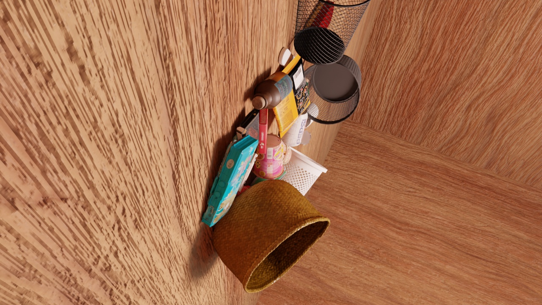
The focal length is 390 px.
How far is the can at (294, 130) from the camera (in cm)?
135.3
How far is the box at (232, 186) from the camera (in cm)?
91.2
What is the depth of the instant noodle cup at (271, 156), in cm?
115.1
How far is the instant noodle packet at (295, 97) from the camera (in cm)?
113.3
